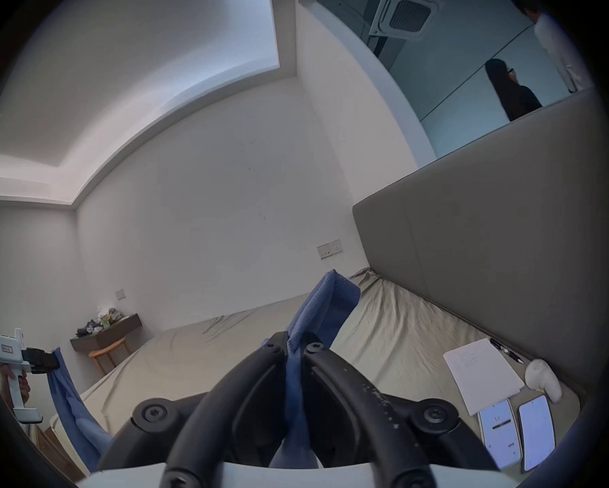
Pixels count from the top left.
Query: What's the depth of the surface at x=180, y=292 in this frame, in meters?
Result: Approx. 1.419 m.
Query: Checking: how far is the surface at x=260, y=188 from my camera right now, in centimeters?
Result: Approx. 140.6 cm.
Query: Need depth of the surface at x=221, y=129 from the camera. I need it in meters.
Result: Approx. 1.380 m.
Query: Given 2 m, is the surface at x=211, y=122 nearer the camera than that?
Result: Yes.
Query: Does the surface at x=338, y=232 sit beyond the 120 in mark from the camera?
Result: No.
